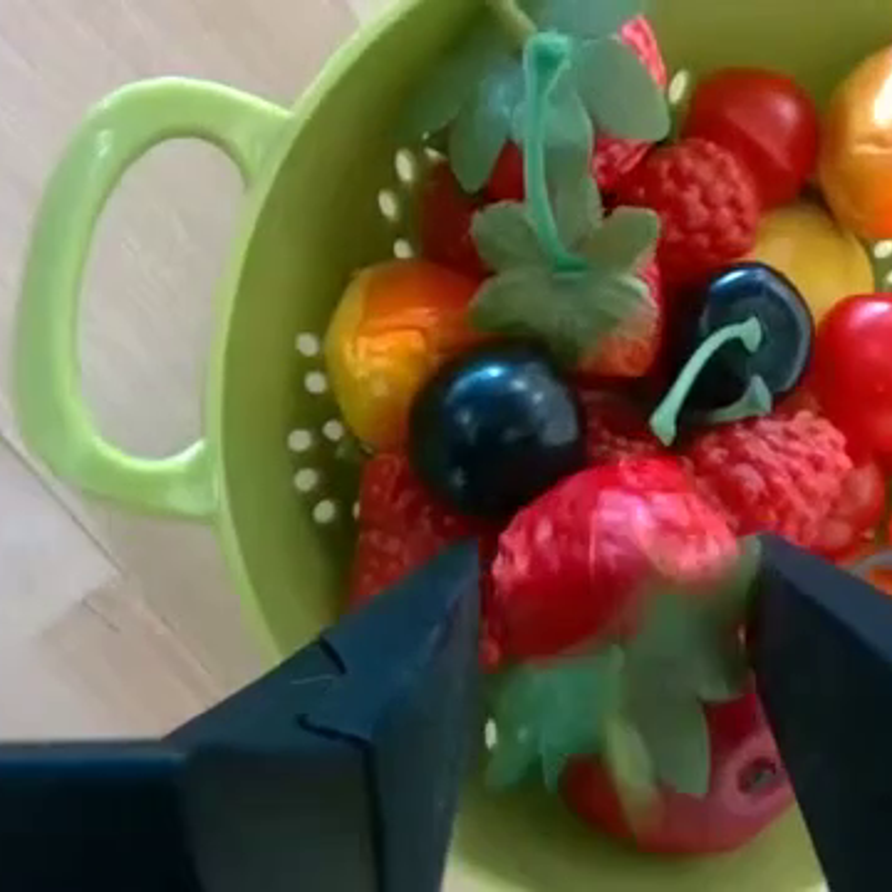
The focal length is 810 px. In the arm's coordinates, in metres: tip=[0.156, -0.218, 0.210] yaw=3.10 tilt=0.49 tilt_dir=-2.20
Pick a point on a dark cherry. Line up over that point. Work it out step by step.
Dark cherry: at (752, 320)
Spot straight below the gripper: (631, 577)
Offset right in the picture ≈ 0.019 m
Offset up in the picture ≈ 0.037 m
Picture right, in the arm's axes = (cos(yaw), sin(yaw)) = (cos(3.10), sin(3.10)) = (-0.999, 0.042)
Picture up, in the arm's axes = (-sin(yaw), cos(yaw)) = (-0.042, -0.999)
Move = offset right · picture right + offset up · picture up = 0.019 · (-0.999, 0.042) + 0.037 · (-0.042, -0.999) = (-0.021, -0.036) m
Target = tip + move = (0.156, -0.218) + (-0.021, -0.036) = (0.135, -0.254) m
Length of the move = √((-0.021)² + (-0.036)²) = 0.042 m
Lined up to begin with (within 0.02 m)? 0.042 ≥ 0.02, so no
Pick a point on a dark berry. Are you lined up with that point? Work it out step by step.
Dark berry: at (494, 429)
Spot straight below the gripper: (631, 577)
Offset right in the picture ≈ -0.018 m
Offset up in the picture ≈ 0.020 m
Picture right, in the arm's axes = (cos(yaw), sin(yaw)) = (cos(3.10), sin(3.10)) = (-0.999, 0.042)
Picture up, in the arm's axes = (-sin(yaw), cos(yaw)) = (-0.042, -0.999)
Move = offset right · picture right + offset up · picture up = -0.018 · (-0.999, 0.042) + 0.020 · (-0.042, -0.999) = (0.017, -0.021) m
Target = tip + move = (0.156, -0.218) + (0.017, -0.021) = (0.173, -0.239) m
Length of the move = √(0.017² + (-0.021)²) = 0.027 m
Lined up (within 0.02 m)? 0.027 ≥ 0.02, so no
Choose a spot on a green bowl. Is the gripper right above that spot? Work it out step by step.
Green bowl: at (261, 320)
Spot straight below the gripper: (631, 577)
Offset right in the picture ≈ -0.048 m
Offset up in the picture ≈ 0.035 m
Picture right, in the arm's axes = (cos(yaw), sin(yaw)) = (cos(3.10), sin(3.10)) = (-0.999, 0.042)
Picture up, in the arm's axes = (-sin(yaw), cos(yaw)) = (-0.042, -0.999)
Move = offset right · picture right + offset up · picture up = -0.048 · (-0.999, 0.042) + 0.035 · (-0.042, -0.999) = (0.046, -0.037) m
Target = tip + move = (0.156, -0.218) + (0.046, -0.037) = (0.202, -0.255) m
Length of the move = √(0.046² + (-0.037)²) = 0.059 m
Lined up (within 0.02 m)? 0.059 ≥ 0.02, so no
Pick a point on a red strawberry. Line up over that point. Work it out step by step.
Red strawberry: at (608, 558)
Spot straight below the gripper: (631, 577)
Offset right in the picture ≈ -0.007 m
Offset up in the picture ≈ 0.004 m
Picture right, in the arm's axes = (cos(yaw), sin(yaw)) = (cos(3.10), sin(3.10)) = (-0.999, 0.042)
Picture up, in the arm's axes = (-sin(yaw), cos(yaw)) = (-0.042, -0.999)
Move = offset right · picture right + offset up · picture up = -0.007 · (-0.999, 0.042) + 0.004 · (-0.042, -0.999) = (0.007, -0.004) m
Target = tip + move = (0.156, -0.218) + (0.007, -0.004) = (0.163, -0.222) m
Length of the move = √(0.007² + (-0.004)²) = 0.008 m
Lined up to begin with (within 0.02 m)? 0.008 < 0.02, so yes
